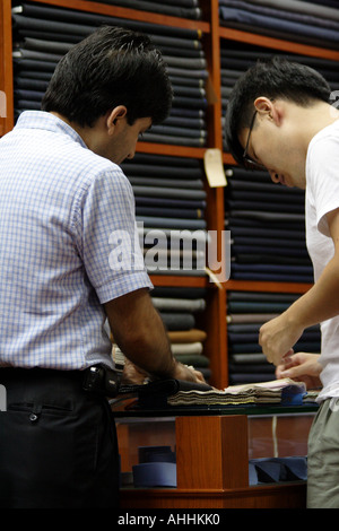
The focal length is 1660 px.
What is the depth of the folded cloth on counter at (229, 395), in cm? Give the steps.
Edge pixels: (169, 396), (305, 394)
Real span ≈ 25.7 cm
Span in pixels = √((305 − 169)² + (396 − 394)²) = 136 px
Distance = focal length × real span ÷ span in pixels = 1660 × 25.7 ÷ 136 = 313.7 cm
